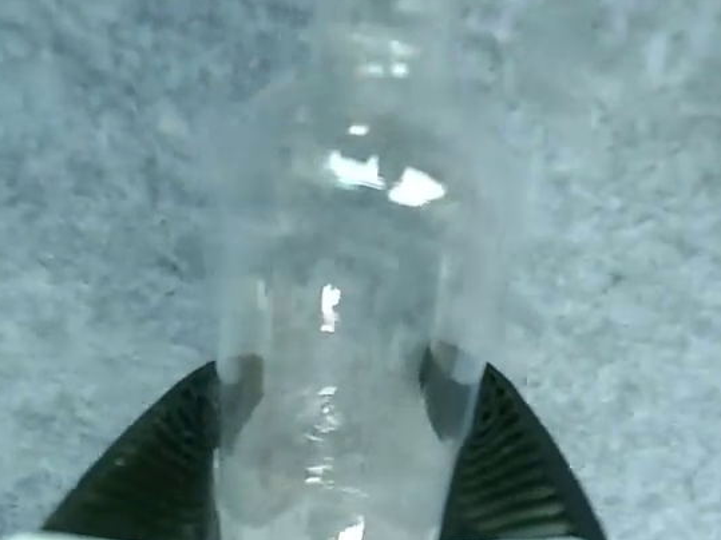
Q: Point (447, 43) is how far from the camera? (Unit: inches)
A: The camera is 3.6 inches from point (447, 43).
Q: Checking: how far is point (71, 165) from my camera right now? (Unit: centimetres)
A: I'd estimate 10.3 centimetres.
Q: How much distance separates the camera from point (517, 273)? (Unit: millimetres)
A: Estimated at 110 millimetres.
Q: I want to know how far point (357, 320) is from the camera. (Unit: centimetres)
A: About 10.8 centimetres.
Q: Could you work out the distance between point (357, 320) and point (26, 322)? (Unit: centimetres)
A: That's roughly 6.6 centimetres.
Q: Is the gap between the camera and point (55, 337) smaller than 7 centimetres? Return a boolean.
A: false
